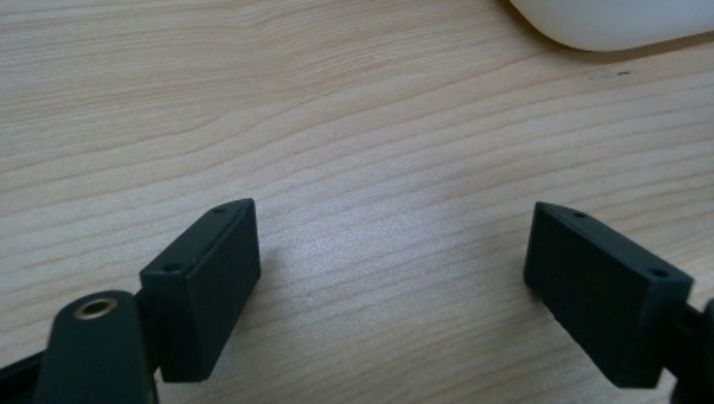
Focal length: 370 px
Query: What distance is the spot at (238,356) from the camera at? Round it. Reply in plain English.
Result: The depth of the spot at (238,356) is 4 in.
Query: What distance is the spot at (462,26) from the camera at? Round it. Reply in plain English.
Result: The depth of the spot at (462,26) is 6 in.
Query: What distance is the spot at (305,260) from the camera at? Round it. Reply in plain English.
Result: The depth of the spot at (305,260) is 4 in.
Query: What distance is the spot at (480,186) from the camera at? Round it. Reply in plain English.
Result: The depth of the spot at (480,186) is 5 in.
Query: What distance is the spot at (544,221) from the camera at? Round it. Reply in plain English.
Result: The depth of the spot at (544,221) is 3 in.
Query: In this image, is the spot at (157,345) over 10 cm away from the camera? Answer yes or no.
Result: No.
